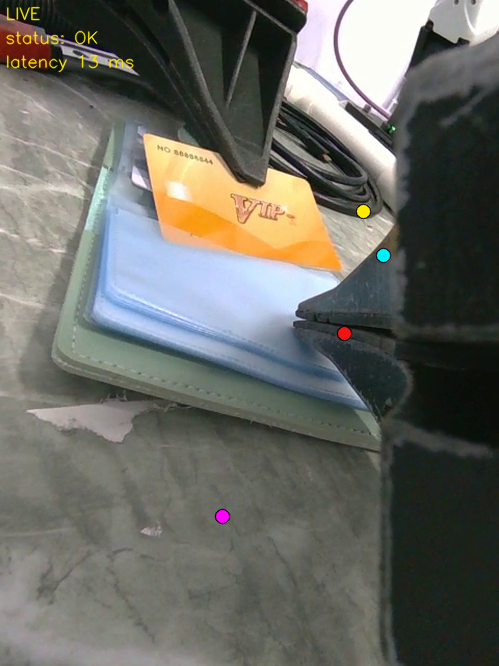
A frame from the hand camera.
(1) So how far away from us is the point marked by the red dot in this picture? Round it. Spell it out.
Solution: Ten centimetres
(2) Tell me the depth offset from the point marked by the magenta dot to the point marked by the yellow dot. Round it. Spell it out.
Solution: Nineteen centimetres
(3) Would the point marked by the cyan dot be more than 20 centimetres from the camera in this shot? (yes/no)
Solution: No
